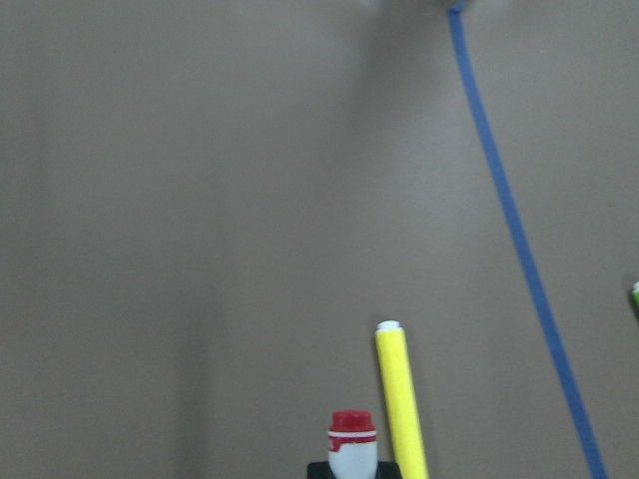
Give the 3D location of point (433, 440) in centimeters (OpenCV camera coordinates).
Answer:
(6.3, 11.0, 25.7)

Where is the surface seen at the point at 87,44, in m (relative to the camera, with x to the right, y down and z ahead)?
(-0.157, -0.133, 0.312)

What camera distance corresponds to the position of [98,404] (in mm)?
253

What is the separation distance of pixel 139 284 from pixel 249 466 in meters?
0.119

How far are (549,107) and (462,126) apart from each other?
0.210ft

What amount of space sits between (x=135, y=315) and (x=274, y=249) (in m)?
0.088

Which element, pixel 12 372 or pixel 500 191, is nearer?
pixel 12 372

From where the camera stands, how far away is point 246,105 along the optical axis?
0.306 meters

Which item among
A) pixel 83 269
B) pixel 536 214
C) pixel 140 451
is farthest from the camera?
pixel 536 214

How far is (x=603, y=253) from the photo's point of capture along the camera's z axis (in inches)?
11.46

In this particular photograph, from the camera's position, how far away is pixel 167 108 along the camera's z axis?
0.992 feet

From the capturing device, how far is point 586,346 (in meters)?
0.274

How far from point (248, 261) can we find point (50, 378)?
126mm

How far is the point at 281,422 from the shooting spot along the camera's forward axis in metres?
0.255

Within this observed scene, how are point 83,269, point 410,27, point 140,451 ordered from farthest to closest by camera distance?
point 410,27 → point 83,269 → point 140,451

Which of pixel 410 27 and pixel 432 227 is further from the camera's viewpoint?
pixel 410 27

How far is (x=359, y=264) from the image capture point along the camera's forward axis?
0.282 meters

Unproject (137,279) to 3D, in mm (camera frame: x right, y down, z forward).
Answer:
(-107, 23, 272)

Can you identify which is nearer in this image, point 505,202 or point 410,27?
point 505,202

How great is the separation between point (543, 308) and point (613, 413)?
0.069 m

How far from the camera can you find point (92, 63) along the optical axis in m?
0.308

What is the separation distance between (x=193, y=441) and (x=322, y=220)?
5.73 inches

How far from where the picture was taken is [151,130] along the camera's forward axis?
29.8 cm
